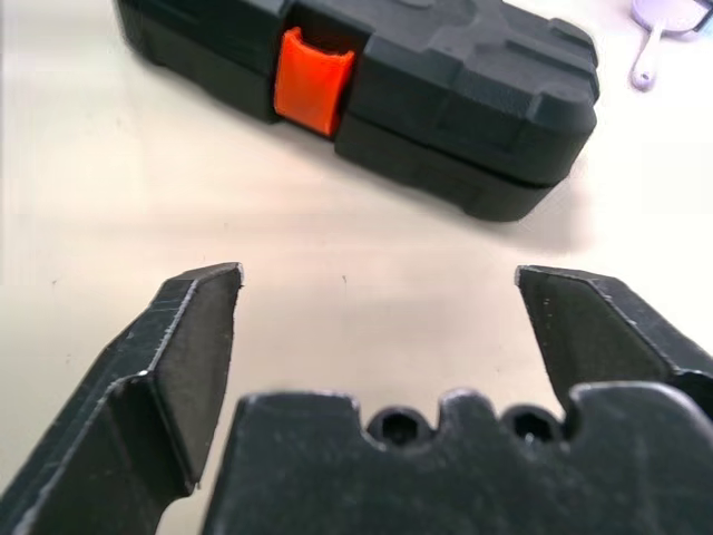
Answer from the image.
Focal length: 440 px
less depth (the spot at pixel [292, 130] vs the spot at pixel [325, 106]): the spot at pixel [325, 106]
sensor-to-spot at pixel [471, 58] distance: 17.7 centimetres
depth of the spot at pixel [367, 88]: 17.6 centimetres
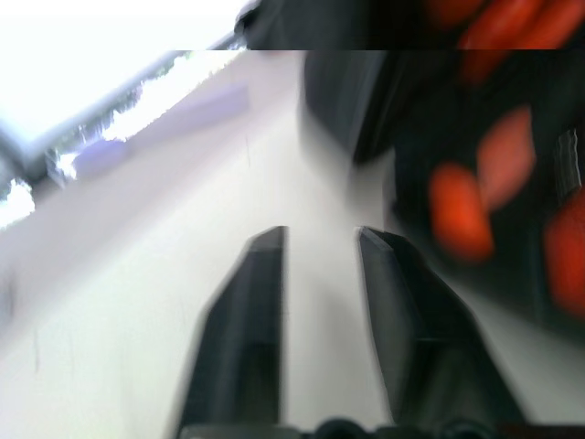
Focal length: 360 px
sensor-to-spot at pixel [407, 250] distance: 8.1 centimetres
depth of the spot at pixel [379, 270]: 7.9 centimetres
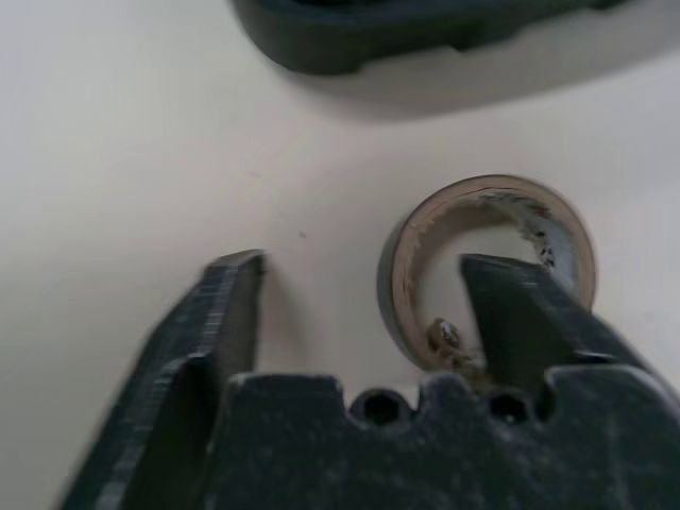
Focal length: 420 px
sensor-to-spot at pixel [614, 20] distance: 12.0 centimetres
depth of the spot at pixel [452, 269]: 10.9 centimetres
